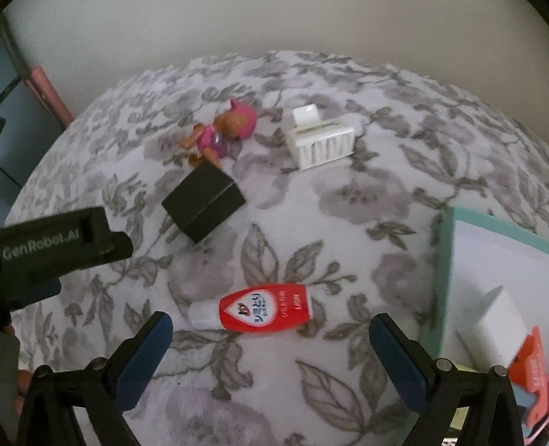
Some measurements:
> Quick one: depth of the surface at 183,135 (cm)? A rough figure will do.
24
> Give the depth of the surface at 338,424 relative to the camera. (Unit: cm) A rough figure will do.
10
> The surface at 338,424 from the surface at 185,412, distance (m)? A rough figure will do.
0.10
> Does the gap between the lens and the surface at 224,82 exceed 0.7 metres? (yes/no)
No.
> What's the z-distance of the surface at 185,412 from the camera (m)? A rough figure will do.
0.11
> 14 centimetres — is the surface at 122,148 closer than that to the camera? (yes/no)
No.
